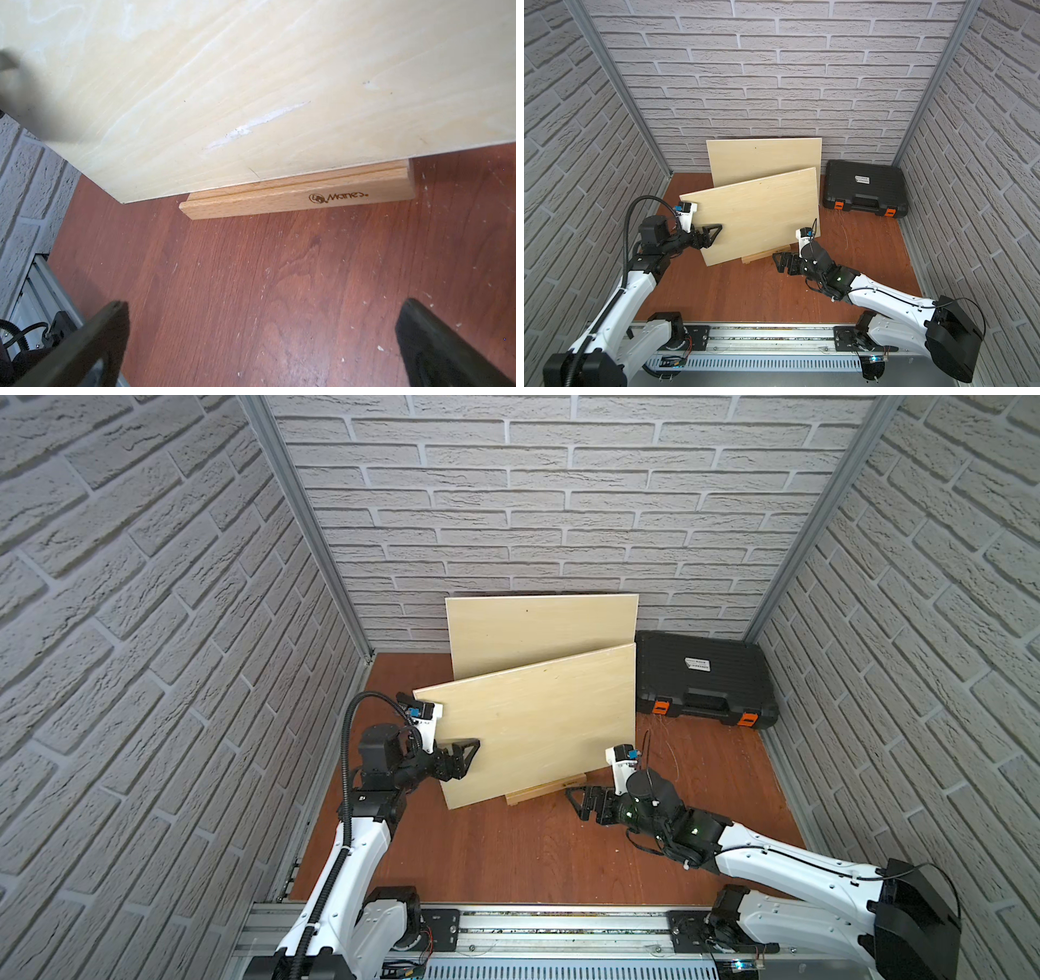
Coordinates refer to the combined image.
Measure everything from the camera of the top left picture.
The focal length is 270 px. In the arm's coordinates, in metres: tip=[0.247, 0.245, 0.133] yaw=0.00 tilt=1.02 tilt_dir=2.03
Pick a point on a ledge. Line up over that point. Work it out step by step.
Ledge: at (301, 194)
Where the gripper would land: (372, 303)
Offset right in the picture ≈ -0.034 m
Offset up in the picture ≈ 0.069 m
Picture right, in the arm's axes = (cos(yaw), sin(yaw)) = (cos(0.00), sin(0.00)) = (1.000, 0.000)
Picture up, in the arm's axes = (-sin(yaw), cos(yaw)) = (0.000, 1.000)
Move = offset right * picture right + offset up * picture up = -0.034 * (1.000, 0.000) + 0.069 * (0.000, 1.000) = (-0.034, 0.069) m
New position = tip + move = (0.247, 0.245) + (-0.034, 0.069) = (0.213, 0.314) m
Distance to move = sqrt((-0.034)^2 + 0.069^2) = 0.077 m
Already lined up (within 0.02 m)? 0.077 >= 0.02, so no
